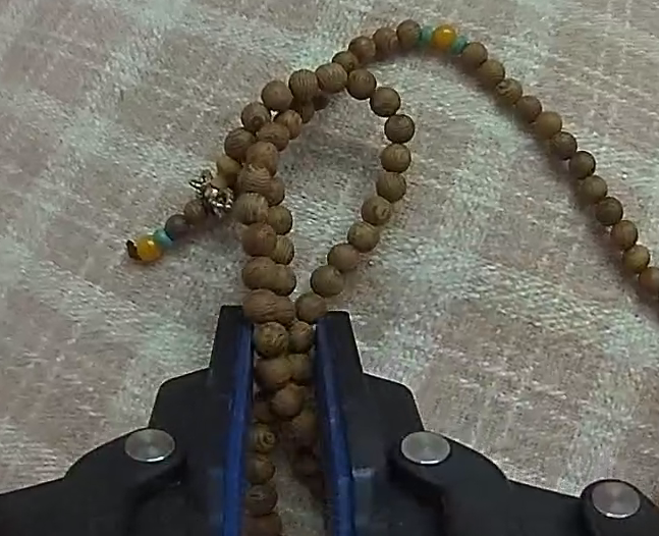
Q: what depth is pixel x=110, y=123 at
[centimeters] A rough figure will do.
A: ~15 centimeters
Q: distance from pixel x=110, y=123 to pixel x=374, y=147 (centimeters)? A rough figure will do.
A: ~7 centimeters
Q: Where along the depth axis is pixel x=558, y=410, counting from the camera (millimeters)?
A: ~130 millimeters
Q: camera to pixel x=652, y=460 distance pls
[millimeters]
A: ~126 millimeters
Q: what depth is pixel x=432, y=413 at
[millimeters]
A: ~131 millimeters
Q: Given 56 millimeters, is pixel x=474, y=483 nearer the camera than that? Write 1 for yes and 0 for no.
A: 0
